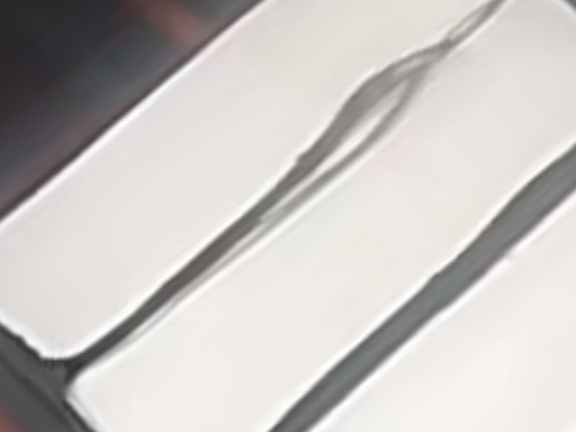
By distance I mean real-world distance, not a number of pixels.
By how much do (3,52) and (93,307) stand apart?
0.106 meters

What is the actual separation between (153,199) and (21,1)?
9.3cm

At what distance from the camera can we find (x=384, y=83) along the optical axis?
0.580 metres

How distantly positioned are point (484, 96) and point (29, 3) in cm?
15.2

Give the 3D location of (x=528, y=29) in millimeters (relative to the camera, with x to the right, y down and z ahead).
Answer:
(74, -58, 582)

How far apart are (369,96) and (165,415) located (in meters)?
0.126

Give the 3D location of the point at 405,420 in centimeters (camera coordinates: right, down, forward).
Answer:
(3.3, 5.7, 52.2)

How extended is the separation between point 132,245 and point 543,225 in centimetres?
12.2

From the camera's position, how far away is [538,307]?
1.760 feet

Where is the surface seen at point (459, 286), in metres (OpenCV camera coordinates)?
(0.050, 0.021, 0.547)

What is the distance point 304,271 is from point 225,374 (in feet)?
0.138

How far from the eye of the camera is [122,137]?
572mm

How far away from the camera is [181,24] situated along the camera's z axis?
1.944ft

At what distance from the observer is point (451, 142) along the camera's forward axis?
56.9 cm

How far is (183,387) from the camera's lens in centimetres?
52.4

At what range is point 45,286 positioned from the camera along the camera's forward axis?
0.539 m

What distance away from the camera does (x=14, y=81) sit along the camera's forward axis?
1.930ft

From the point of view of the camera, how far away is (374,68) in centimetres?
58.2
